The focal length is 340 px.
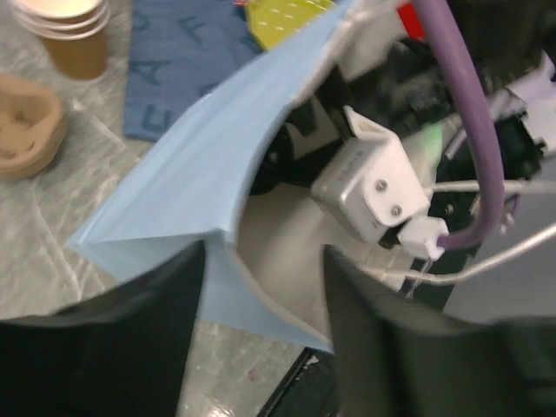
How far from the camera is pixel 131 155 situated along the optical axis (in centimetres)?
43.0

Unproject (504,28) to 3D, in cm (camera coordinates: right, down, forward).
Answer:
(10.4, -8.3, 15.4)

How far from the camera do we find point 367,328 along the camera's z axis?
0.235 feet

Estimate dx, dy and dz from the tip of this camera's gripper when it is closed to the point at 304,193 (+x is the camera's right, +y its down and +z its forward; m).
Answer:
(0.034, -0.035, 0.195)

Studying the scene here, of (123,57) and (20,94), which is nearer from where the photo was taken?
(20,94)

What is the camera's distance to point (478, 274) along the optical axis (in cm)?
51.3

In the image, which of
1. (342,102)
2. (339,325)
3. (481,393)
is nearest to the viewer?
(481,393)

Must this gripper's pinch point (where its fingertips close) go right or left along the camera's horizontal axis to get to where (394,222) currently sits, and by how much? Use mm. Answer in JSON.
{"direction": "right", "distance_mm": 66}

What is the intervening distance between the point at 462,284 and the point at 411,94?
1.284 feet

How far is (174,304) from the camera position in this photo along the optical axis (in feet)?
0.327

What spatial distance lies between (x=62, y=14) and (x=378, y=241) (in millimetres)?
384

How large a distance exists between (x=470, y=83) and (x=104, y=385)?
11.3 cm

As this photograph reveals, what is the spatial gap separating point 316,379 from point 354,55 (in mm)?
344

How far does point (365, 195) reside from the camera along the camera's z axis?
0.528 ft

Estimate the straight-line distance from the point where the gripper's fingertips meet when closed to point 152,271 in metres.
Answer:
0.054

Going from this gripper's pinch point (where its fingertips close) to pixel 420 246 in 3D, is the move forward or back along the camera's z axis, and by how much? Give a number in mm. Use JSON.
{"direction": "forward", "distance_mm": 19}

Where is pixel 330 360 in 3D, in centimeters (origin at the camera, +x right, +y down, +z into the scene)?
(6.5, 18.1, 40.7)

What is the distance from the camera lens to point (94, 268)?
0.371 m

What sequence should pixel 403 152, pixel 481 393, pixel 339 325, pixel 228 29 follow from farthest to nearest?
pixel 228 29, pixel 403 152, pixel 339 325, pixel 481 393

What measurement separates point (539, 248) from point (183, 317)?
0.663m

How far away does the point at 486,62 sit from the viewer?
18.5 centimetres

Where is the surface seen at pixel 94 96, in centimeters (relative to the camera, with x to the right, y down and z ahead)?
(-24.1, -15.0, 44.5)

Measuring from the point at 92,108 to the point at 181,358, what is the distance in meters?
0.431

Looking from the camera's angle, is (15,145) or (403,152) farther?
(15,145)

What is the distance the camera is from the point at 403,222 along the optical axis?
18.1 centimetres

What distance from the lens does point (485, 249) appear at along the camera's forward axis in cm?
53.4
